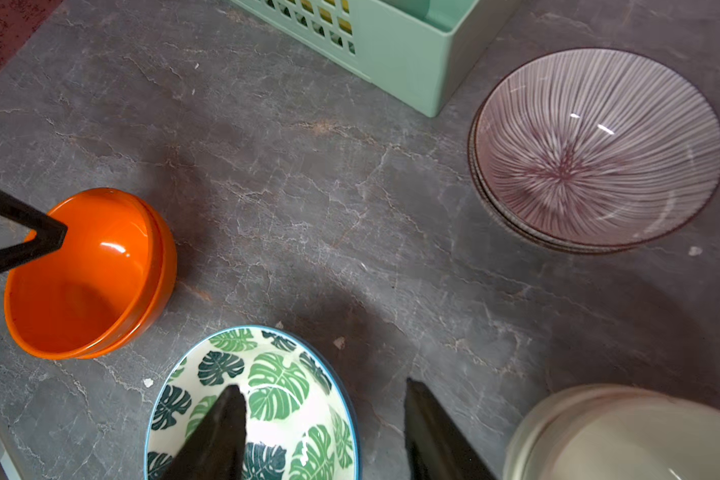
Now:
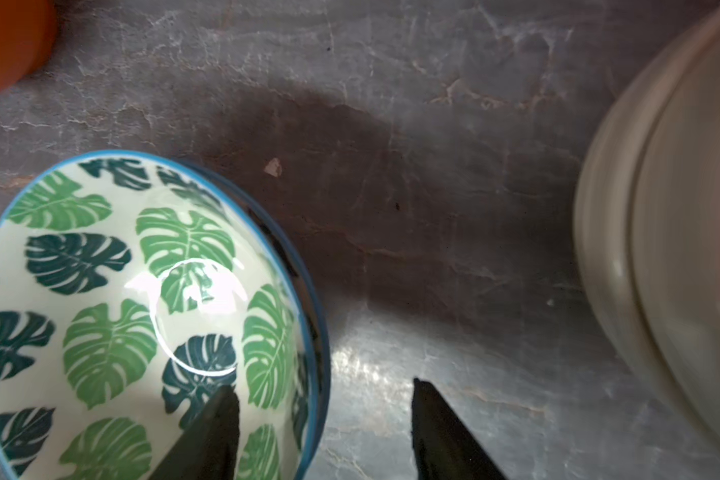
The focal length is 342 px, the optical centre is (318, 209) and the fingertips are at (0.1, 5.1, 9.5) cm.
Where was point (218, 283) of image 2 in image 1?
[289, 409]
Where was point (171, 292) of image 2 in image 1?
[256, 403]
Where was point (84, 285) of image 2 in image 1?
[212, 381]
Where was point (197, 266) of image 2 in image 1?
[279, 392]
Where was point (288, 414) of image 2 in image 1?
out of view
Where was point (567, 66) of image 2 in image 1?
[526, 359]
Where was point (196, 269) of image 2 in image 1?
[278, 394]
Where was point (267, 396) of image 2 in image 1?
out of view
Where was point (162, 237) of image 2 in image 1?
[265, 367]
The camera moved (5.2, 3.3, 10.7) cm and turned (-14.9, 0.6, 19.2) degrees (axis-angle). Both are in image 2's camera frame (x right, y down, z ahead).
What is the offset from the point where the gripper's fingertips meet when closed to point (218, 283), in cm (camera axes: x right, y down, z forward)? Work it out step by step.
Match in image 1: (289, 409)
Lens distortion: small
Corrected for the turn = (289, 409) rotated by (14.9, -0.6, -19.2) degrees = (335, 304)
Disparity in x = 335 − 218 = 117 px
Pixels from centre = 335 − 318 = 17 px
Depth = (focal length × move right − pixels from centre × move ahead) / disparity = (342 × 5.2 − 17 × 10.7) / 117 = (1778.4 − 181.9) / 117 = 1596.5 / 117 = 13.6 cm
Right of the camera ≈ -4.0 cm
Down from the camera ≈ 2.8 cm
From the fingertips = (right, down, depth) − fingertips = (-4.0, 2.8, 13.6) − (0.1, 5.1, 9.5) = (-4.1, -2.3, 4.1) cm
Would closing now pinch that exact spot? no
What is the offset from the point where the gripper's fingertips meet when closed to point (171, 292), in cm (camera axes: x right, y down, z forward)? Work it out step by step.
Match in image 1: (256, 403)
Lens distortion: small
Corrected for the turn = (256, 403) rotated by (14.9, -0.6, -19.2) degrees = (306, 309)
Disparity in x = 306 − 171 = 135 px
Pixels from centre = 306 − 318 = -12 px
Depth = (focal length × move right − pixels from centre × move ahead) / disparity = (342 × 5.2 − (-12) × 10.7) / 135 = (1778.4 − (-128.4)) / 135 = 1906.8 / 135 = 14.1 cm
Right of the camera ≈ -6.0 cm
Down from the camera ≈ 3.2 cm
From the fingertips = (right, down, depth) − fingertips = (-6.0, 3.2, 14.1) − (0.1, 5.1, 9.5) = (-6.1, -1.9, 4.6) cm
Would closing now pinch that exact spot? no
